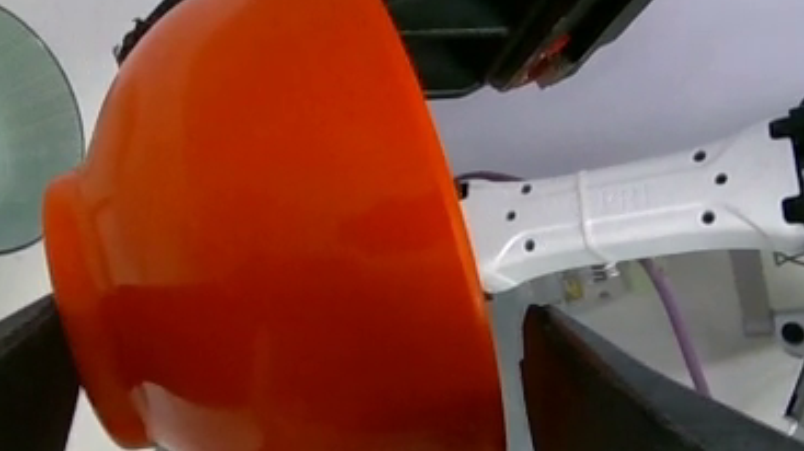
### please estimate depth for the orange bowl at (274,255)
approximately 115 mm

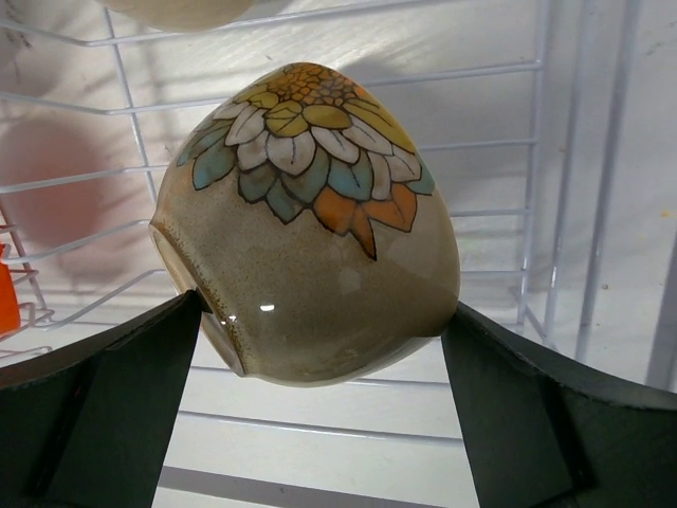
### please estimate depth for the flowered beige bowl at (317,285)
approximately 103 mm

